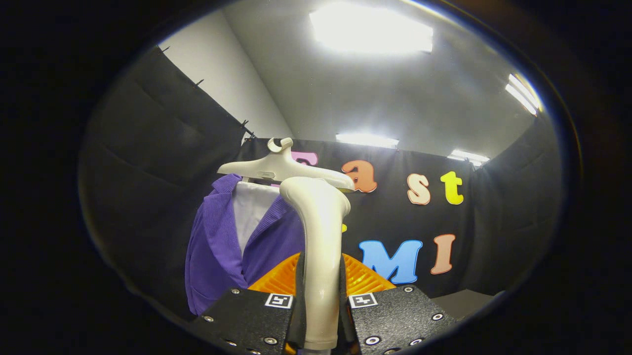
the surface at 202,194–the surface at 406,125 distance (feet) ... 10.0
the surface at 281,106 observed depth (feet) ... 8.6
camera range to the surface at 190,218 (feet) ... 2.2
